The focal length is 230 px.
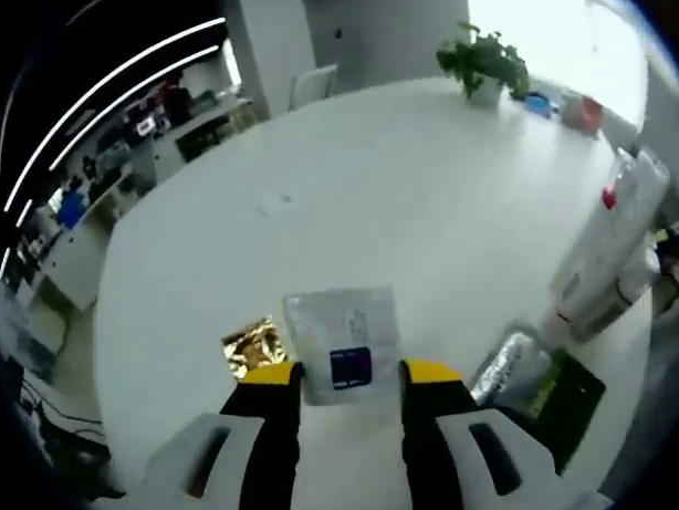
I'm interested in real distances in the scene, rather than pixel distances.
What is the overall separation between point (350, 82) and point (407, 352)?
3457mm

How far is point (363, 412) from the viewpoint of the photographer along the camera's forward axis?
0.158 meters

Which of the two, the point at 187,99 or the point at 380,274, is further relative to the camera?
the point at 187,99

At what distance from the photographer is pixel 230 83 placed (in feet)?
10.613

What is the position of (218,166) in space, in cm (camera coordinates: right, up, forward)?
(-33.9, 24.5, 56.1)

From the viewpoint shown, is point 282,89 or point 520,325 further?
point 282,89

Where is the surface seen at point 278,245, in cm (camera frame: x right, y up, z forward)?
(-8.0, 1.3, 30.0)

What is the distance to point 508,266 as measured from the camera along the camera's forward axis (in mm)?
214

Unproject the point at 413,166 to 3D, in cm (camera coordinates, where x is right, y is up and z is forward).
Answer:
(12.5, 15.2, 37.1)

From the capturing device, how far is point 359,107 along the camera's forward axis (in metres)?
0.683

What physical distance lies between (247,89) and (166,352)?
117.28 inches

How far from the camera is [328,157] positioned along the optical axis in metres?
0.441

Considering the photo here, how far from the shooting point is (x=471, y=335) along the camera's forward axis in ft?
0.588

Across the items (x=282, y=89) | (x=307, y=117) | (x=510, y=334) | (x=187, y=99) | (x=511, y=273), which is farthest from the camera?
(x=187, y=99)

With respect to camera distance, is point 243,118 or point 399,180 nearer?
point 399,180

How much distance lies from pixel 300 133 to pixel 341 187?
1.122 ft

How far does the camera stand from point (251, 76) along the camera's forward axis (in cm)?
191.8

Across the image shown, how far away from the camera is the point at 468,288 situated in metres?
0.210

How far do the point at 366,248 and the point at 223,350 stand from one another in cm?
19.6

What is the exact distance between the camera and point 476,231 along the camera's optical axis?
255 mm

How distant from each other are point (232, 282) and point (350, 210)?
7.15 inches

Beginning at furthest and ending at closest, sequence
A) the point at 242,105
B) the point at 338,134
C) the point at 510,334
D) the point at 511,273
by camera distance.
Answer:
the point at 242,105 → the point at 338,134 → the point at 511,273 → the point at 510,334

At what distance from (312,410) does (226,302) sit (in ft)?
0.527
